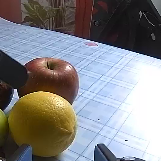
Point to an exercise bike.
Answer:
(145,8)

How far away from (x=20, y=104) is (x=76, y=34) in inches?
41.32

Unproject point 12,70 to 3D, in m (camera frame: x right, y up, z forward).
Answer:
(-0.047, 0.007, 0.153)

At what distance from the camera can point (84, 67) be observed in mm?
361

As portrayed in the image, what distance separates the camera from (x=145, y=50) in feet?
3.575

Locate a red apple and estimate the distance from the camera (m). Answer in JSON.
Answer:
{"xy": [52, 76], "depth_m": 0.223}

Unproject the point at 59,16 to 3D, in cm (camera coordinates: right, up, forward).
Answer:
(-9.7, 31.2, 109.4)

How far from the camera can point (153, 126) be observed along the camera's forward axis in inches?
9.42

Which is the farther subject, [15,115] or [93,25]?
[93,25]

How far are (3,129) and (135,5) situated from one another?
3.345ft

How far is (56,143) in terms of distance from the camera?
0.579 feet

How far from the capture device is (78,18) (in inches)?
45.51

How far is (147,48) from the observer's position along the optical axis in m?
1.064

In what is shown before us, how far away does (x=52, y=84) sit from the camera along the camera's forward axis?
0.221 meters

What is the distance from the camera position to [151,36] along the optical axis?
80.8cm

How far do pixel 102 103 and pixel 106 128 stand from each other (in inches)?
1.76

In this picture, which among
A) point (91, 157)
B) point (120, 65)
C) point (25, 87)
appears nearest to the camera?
point (91, 157)

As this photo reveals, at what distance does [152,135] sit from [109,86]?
0.342 feet

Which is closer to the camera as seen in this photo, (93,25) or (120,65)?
(120,65)
